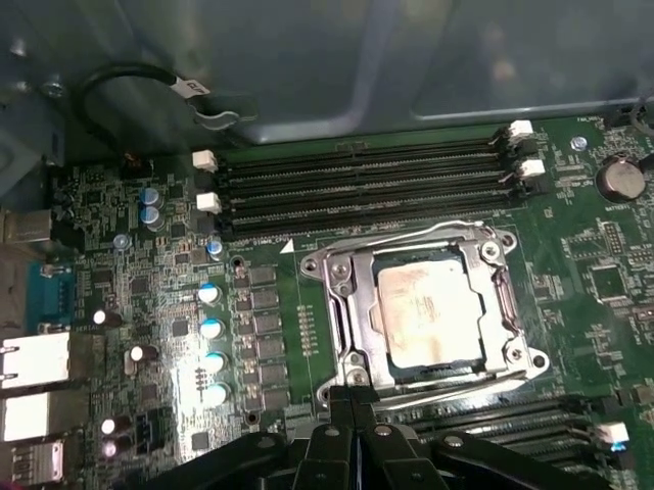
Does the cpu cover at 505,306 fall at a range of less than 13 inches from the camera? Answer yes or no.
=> Yes
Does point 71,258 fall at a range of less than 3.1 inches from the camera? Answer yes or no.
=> No
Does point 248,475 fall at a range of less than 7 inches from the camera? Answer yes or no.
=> Yes
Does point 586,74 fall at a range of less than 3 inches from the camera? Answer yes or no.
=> No
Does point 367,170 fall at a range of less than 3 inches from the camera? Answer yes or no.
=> No
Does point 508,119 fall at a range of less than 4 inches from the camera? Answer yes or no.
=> No
